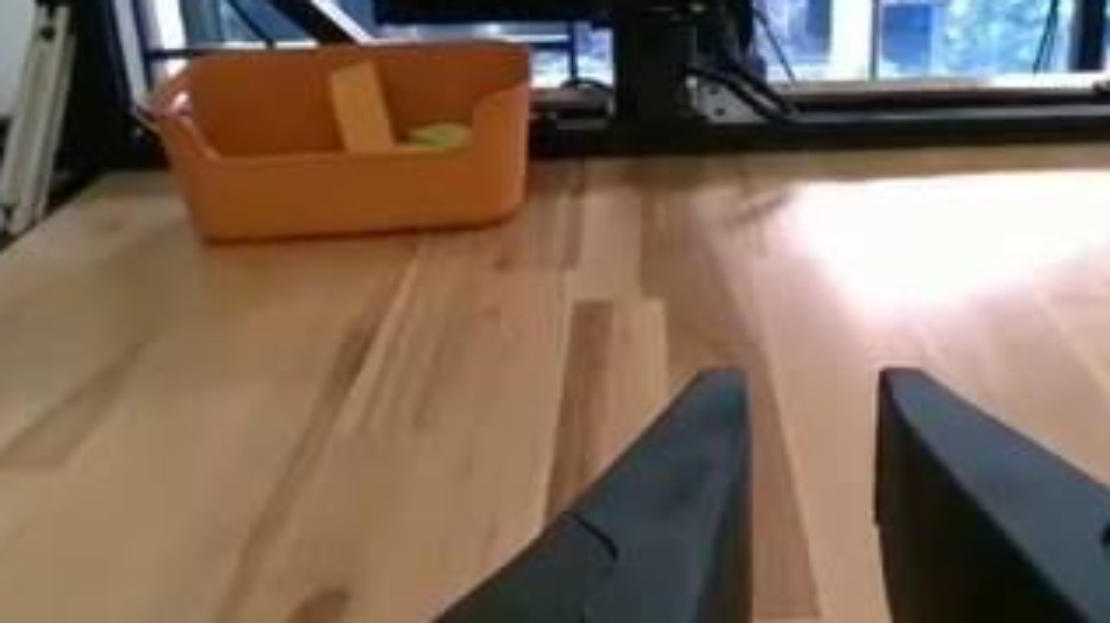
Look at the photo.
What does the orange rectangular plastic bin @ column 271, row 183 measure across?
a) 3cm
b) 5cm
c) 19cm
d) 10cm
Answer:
c)
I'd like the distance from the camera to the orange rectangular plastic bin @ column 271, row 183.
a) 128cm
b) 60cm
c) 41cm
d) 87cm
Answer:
b)
